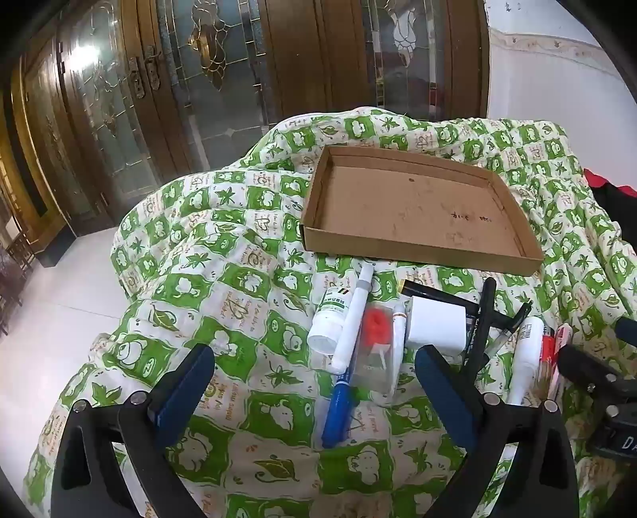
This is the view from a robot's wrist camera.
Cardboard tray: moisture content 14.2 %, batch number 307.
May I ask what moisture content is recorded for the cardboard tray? 14.2 %
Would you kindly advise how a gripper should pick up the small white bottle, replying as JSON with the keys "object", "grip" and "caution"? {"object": "small white bottle", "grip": "close the jaws gently around the sides of its body", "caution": "avoid squeezing hard or knocking the items beside it"}
Not the pixel distance, the real one: how far is the quilt @ [247, 287] from the spot at pixel [250, 421]? Answer in inches. 4.7
Where along the depth axis is the quilt @ [247, 287], counting from the camera? Answer in inches. 8.1
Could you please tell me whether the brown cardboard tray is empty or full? The cardboard tray is empty.
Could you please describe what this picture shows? A cardboard tray and a cluster of pens, markers and other small items lie on a rumpled green and white patterned cloth, with black gripper jaws in the foreground and wooden doors with decorative glass behind.
How far into the scene is the spot at pixel [225, 341], counting from the camera? Answer in inches. 6.2
depth from camera for the spot at pixel [261, 320]
Answer in inches. 7.5
